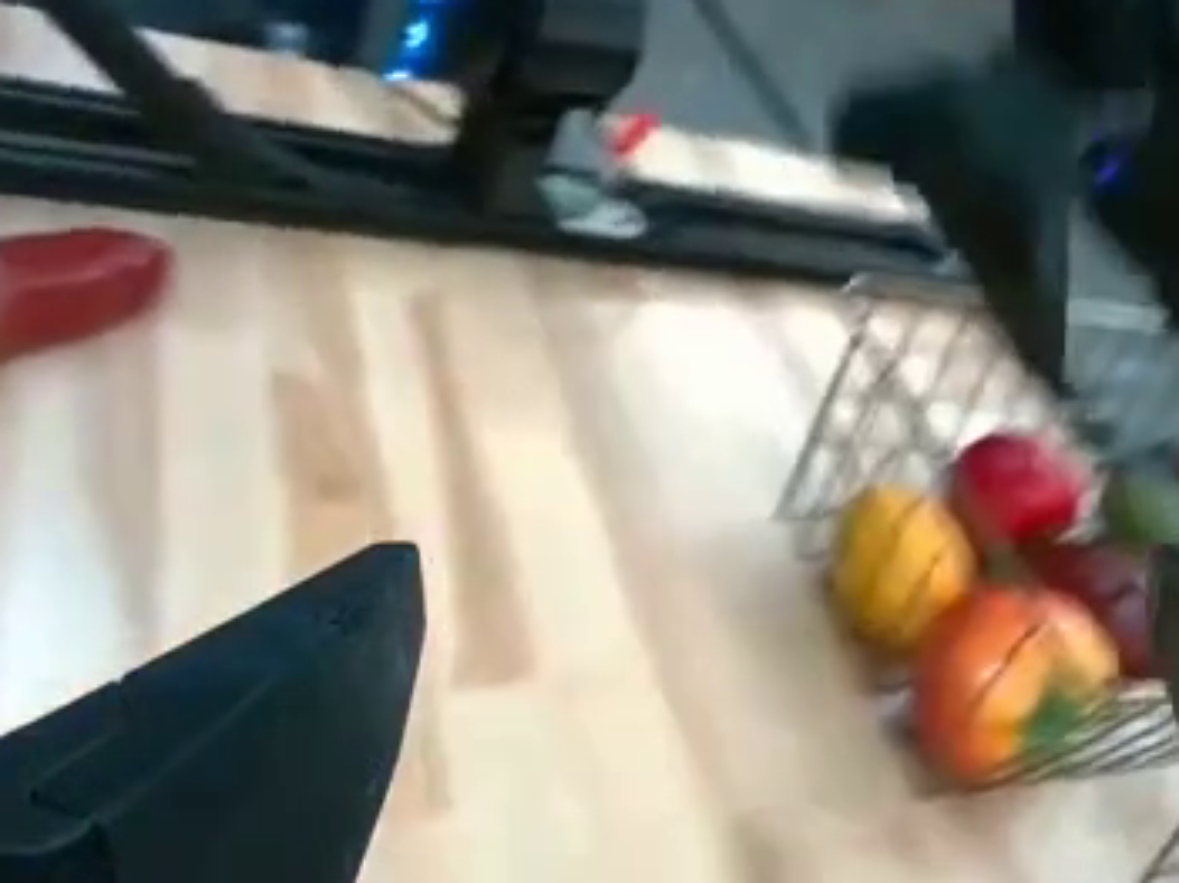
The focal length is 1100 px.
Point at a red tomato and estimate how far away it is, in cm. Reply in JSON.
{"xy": [1009, 478], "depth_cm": 52.9}
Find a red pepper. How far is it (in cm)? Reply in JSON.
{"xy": [1, 300], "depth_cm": 41.7}
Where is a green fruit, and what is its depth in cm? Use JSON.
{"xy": [1153, 505], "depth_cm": 59.0}
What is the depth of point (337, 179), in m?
0.574
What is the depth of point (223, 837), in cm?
7.0
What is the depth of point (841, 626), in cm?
49.8
